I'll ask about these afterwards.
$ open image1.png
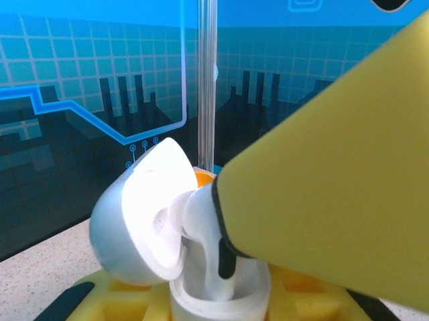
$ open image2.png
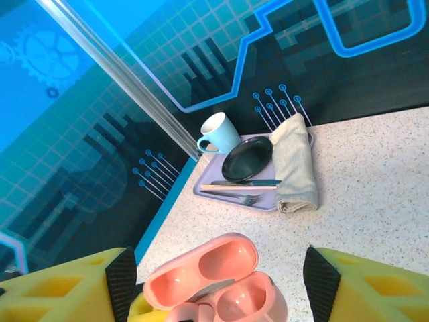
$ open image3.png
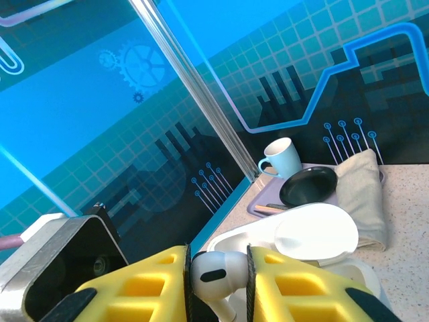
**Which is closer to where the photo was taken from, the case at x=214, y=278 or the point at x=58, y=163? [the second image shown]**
case at x=214, y=278

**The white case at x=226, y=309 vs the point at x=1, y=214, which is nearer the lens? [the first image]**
white case at x=226, y=309

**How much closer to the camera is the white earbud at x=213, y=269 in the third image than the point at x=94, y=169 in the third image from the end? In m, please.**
0.495

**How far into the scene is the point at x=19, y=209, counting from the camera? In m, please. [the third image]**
0.572

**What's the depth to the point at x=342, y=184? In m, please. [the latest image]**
0.604

